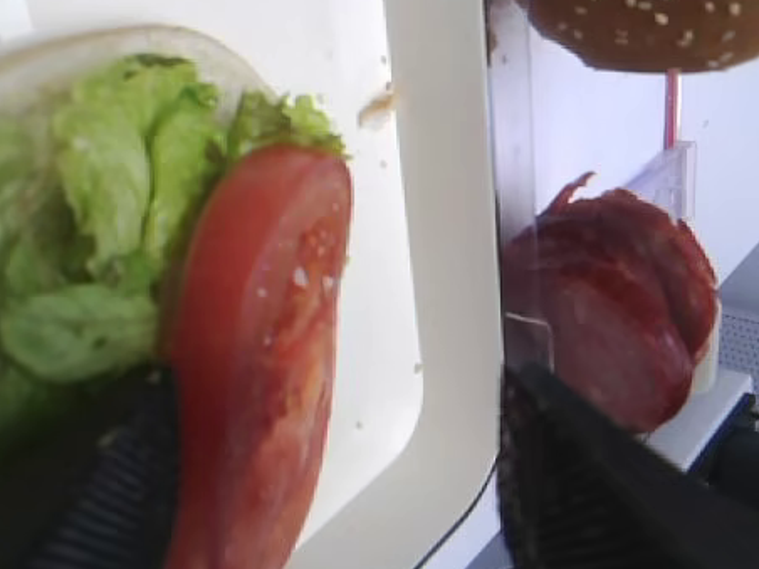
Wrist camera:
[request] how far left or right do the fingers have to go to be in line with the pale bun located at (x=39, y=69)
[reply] Close to 48 millimetres left.
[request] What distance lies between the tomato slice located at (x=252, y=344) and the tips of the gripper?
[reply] The gap is 22 millimetres.
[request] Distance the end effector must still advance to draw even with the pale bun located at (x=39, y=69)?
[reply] 29 millimetres along the approach axis.
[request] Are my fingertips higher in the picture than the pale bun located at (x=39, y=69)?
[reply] No.
